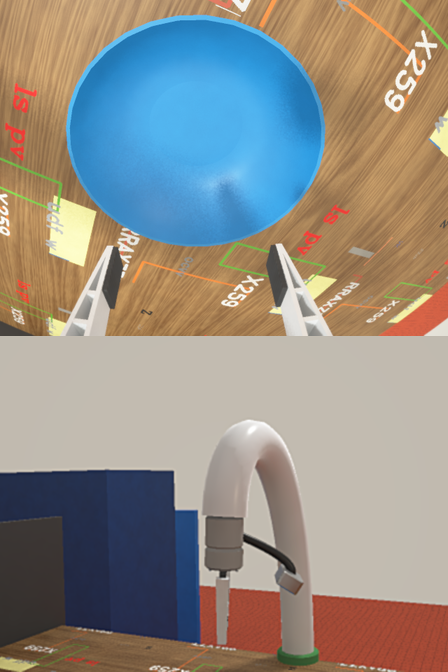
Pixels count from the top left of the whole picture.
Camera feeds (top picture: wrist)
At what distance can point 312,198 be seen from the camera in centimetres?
29.8

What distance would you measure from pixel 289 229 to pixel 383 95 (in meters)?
0.178

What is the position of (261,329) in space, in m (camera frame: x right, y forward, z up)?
(0.076, 0.467, -0.296)

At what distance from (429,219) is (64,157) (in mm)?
477

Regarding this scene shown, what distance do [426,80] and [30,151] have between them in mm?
409

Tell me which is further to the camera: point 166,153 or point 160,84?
point 166,153

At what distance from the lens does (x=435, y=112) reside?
249 millimetres

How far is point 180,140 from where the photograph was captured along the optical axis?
0.246 meters

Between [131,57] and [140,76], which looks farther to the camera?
[140,76]

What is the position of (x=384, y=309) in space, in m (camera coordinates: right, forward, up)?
(0.342, 0.485, -0.292)

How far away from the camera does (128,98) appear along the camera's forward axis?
21.3cm

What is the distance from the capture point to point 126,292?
0.380m

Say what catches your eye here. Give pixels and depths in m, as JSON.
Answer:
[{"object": "bowl", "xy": [195, 131], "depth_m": 0.242}]

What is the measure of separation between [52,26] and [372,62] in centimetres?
27.5

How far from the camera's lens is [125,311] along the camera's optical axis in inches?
16.27

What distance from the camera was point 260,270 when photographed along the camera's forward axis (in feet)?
1.184

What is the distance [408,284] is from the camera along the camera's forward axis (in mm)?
441
